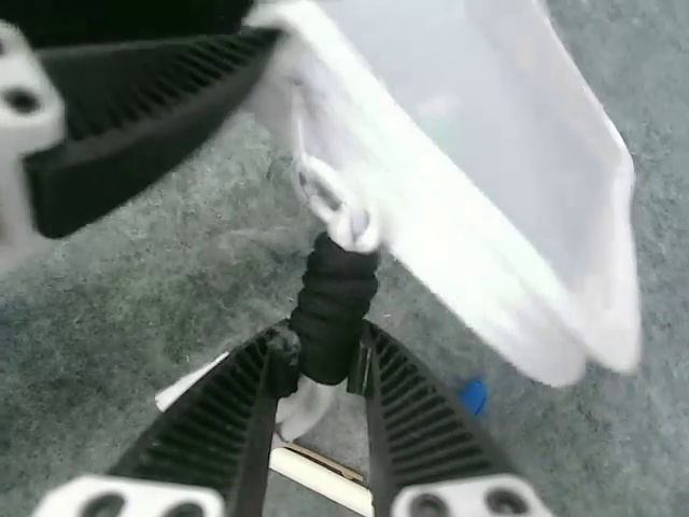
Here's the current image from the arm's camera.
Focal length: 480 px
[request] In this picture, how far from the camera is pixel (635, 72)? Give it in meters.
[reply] 0.293 m
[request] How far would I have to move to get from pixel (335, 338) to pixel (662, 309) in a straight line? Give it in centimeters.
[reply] 22.1 cm
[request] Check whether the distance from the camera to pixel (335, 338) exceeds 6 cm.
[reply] yes
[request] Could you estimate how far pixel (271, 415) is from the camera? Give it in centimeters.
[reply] 11.2 cm
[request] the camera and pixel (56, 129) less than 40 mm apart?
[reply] no
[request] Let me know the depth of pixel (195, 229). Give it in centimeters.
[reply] 24.2 cm
